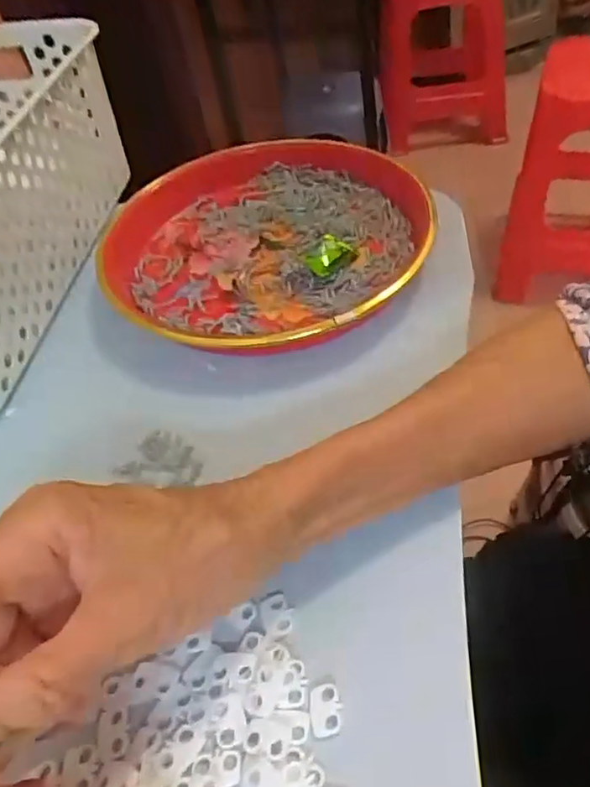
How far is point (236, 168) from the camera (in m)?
0.396
